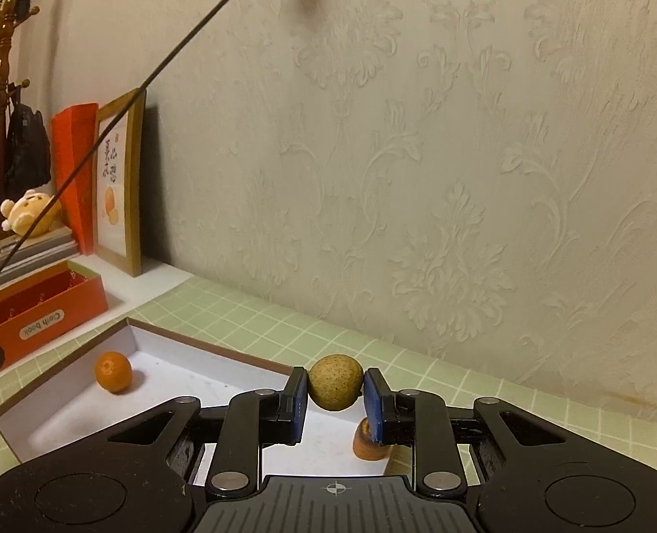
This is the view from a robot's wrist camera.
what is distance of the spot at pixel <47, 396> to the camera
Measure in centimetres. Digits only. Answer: 27.5
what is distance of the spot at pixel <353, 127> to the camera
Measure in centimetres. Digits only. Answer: 37.9
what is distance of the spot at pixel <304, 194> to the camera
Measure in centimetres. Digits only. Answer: 44.7
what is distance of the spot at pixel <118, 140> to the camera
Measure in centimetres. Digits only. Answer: 59.9
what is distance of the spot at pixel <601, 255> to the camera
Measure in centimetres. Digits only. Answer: 26.4
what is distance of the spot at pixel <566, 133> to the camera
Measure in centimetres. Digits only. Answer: 25.4
